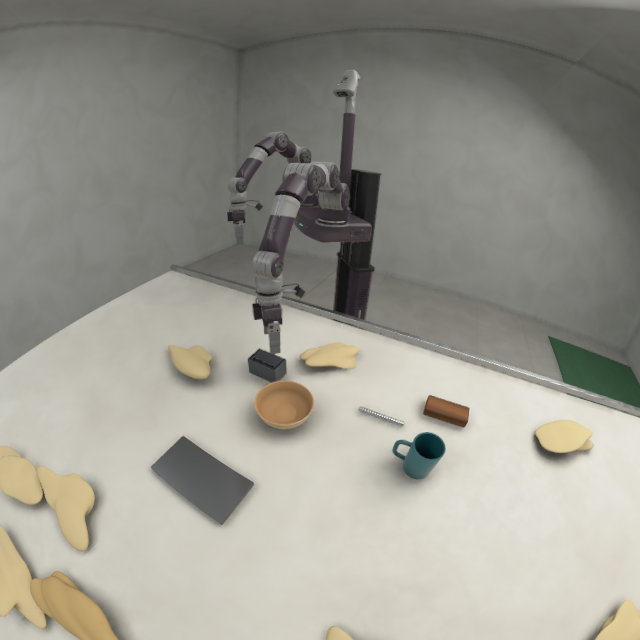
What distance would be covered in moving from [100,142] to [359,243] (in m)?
2.853

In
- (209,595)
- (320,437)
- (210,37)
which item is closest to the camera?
(209,595)

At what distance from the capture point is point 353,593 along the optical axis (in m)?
0.348

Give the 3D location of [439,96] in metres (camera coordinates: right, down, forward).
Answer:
(1.285, -2.403, 2.237)

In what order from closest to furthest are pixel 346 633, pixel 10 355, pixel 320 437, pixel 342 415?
pixel 346 633, pixel 320 437, pixel 342 415, pixel 10 355

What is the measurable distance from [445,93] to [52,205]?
411.1 cm

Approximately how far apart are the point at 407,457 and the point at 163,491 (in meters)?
0.550

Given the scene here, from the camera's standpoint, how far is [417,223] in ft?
10.140

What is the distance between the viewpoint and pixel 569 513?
0.407 metres

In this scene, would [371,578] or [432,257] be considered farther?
[432,257]

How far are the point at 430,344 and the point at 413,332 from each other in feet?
5.250

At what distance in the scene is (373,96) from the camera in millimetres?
2545

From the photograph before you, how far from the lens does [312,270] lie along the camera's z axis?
3578 mm

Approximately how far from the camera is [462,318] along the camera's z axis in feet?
9.110

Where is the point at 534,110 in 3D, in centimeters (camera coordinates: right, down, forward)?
(223.3, -218.1, 181.0)

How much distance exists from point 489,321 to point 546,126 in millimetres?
2295

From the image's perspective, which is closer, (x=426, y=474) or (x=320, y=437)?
(x=426, y=474)

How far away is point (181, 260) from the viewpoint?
3.503 m

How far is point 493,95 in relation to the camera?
1954 millimetres

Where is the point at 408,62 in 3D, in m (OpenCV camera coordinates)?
(0.977, -2.844, 2.154)

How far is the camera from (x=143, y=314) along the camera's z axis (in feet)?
3.547

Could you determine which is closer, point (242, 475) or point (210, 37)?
point (242, 475)

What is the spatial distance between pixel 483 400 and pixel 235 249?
4082mm
